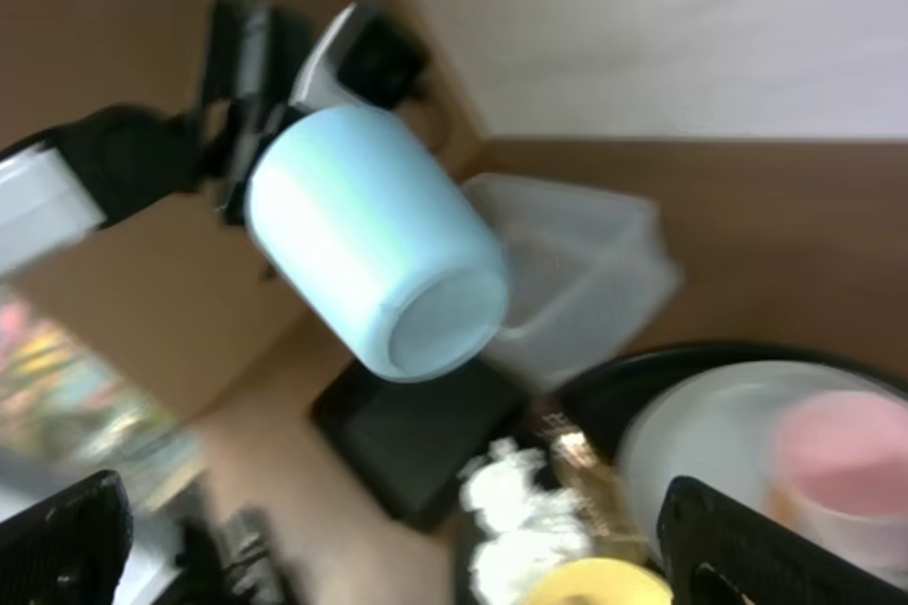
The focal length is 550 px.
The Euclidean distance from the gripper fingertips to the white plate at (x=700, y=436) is 41.8 cm.
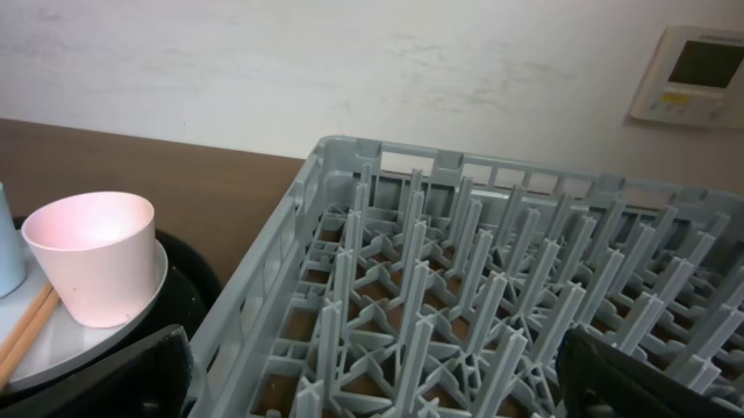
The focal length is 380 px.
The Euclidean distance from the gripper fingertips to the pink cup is 28.8 cm.
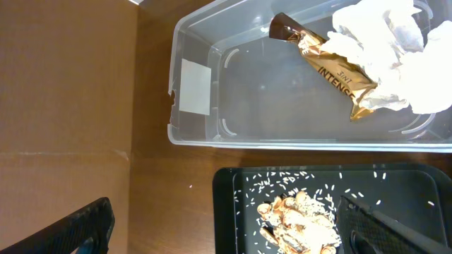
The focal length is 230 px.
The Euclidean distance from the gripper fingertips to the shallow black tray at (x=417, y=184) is 23.9 cm.
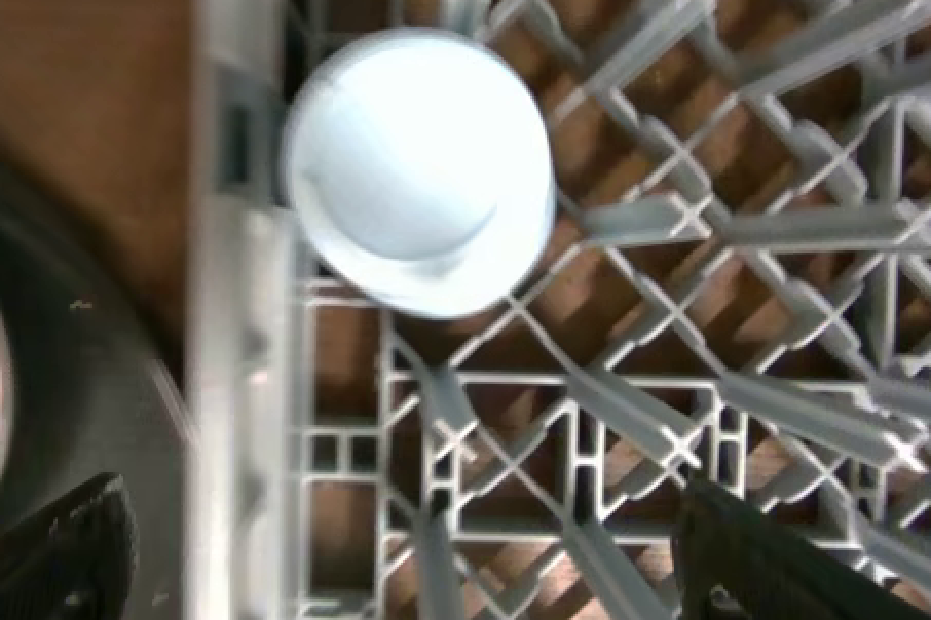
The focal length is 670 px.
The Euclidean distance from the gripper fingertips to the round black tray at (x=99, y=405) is 18.5 cm.
